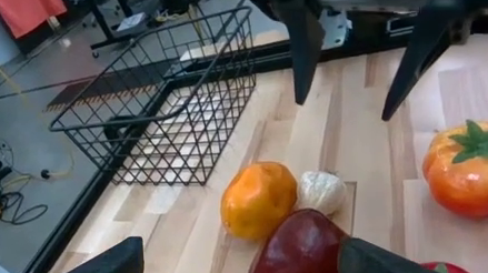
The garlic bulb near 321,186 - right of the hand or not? Yes
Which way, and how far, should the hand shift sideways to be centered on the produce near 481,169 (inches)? 7.7 in right
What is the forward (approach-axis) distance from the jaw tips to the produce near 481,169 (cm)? Approx. 16.4 cm
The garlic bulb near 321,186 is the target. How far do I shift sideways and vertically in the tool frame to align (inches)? 3.7 in right and 2.3 in down
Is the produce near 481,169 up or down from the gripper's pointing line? Down
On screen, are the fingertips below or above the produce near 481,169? Below
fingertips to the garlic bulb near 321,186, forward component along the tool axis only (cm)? Approx. 22.5 cm
